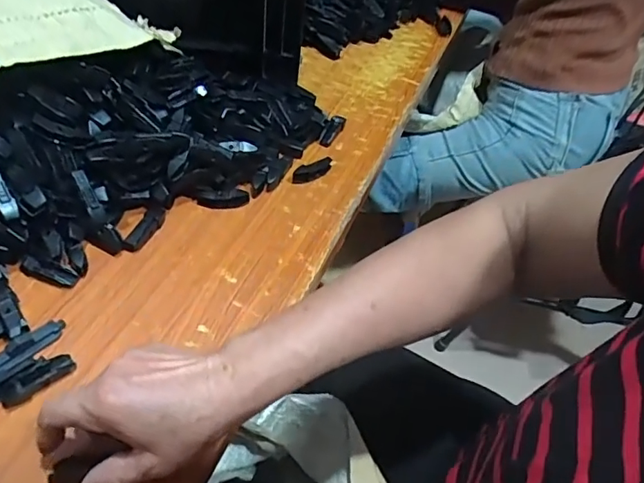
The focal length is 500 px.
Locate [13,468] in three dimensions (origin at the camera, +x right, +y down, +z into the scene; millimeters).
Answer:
(-215, 158, 343)

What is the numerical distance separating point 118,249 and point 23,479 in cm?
20.2

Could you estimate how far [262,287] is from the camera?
0.47m

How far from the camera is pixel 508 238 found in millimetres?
331

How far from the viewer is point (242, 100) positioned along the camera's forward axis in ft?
1.95

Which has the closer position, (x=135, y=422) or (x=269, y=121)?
(x=135, y=422)

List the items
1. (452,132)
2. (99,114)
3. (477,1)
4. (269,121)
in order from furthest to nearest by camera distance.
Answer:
(477,1), (452,132), (269,121), (99,114)

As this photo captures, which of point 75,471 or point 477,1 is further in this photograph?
point 477,1

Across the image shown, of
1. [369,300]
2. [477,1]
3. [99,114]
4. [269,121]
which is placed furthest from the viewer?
[477,1]

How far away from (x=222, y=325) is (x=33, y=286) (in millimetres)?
174

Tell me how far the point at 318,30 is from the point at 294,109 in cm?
19.2

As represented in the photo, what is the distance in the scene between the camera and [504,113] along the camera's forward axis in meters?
0.78

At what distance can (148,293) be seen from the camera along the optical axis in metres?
0.45

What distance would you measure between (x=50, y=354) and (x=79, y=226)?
4.71 inches

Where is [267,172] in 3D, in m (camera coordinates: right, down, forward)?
(-0.060, -0.075, 0.540)

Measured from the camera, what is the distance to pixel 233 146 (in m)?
0.54

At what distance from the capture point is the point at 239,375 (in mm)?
320

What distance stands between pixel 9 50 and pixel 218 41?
262mm

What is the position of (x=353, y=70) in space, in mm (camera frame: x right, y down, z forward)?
(43, -241, 707)

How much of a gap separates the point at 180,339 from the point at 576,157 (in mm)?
642

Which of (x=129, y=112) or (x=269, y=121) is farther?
(x=269, y=121)

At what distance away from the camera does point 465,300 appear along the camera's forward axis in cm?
34.2

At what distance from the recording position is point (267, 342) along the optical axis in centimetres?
33.4
